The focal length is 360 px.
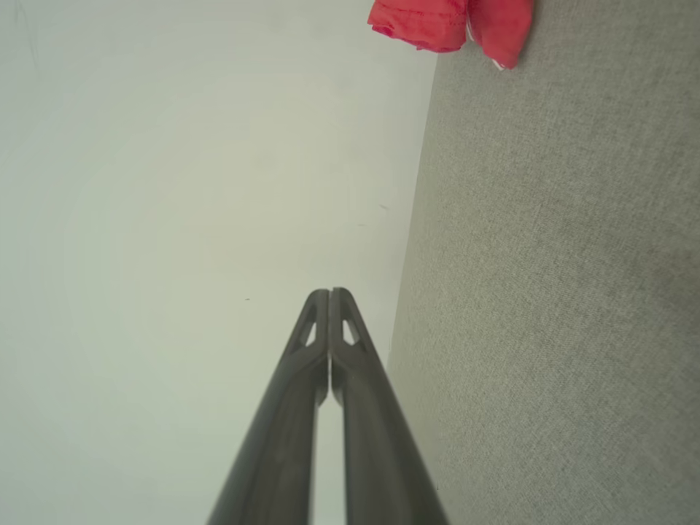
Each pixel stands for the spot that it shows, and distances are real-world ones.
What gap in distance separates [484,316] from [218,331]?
0.585 meters

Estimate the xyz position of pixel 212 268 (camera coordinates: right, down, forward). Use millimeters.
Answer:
(-247, 11, 642)

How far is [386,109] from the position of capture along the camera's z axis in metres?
0.528

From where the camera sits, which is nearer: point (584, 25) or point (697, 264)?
point (697, 264)

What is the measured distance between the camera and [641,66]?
5.53 inches

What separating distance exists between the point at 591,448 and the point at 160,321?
705mm

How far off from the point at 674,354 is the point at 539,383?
0.258 feet

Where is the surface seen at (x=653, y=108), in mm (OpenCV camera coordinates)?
(117, -60, 136)

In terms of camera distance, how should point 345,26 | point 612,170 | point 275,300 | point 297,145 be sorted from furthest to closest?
point 275,300 > point 297,145 > point 345,26 > point 612,170

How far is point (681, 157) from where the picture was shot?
0.414 feet

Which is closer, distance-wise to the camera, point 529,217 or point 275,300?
point 529,217

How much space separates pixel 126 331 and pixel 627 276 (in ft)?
2.563

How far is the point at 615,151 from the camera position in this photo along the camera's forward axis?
0.153 metres

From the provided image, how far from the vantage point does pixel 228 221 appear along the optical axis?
60.1 centimetres

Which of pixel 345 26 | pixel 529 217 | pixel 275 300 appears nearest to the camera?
pixel 529 217

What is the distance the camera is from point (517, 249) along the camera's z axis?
0.725 ft

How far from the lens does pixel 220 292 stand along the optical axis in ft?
2.186

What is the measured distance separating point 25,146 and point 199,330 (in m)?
0.411

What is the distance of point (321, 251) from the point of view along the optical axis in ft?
2.101

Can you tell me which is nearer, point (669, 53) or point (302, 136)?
point (669, 53)

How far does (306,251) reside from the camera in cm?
64.0

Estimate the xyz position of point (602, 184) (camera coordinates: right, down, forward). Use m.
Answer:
(0.113, -0.035, 0.160)

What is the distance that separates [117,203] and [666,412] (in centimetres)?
67.5
